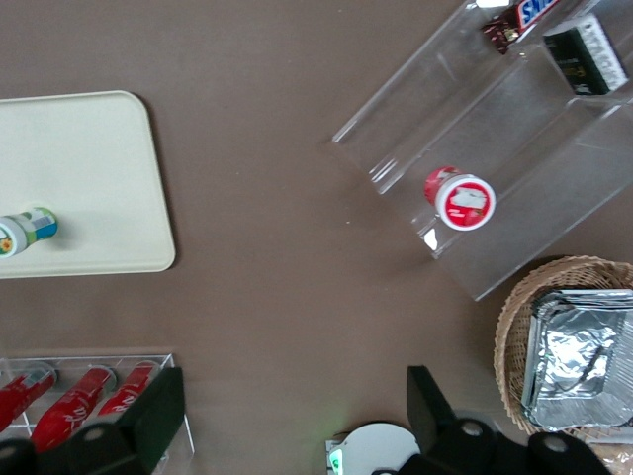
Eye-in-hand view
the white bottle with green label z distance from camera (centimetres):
51.3
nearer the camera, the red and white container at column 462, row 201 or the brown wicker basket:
red and white container
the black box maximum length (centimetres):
7.8
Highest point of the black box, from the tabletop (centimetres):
14.3
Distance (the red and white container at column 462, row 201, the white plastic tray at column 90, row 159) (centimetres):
50.9
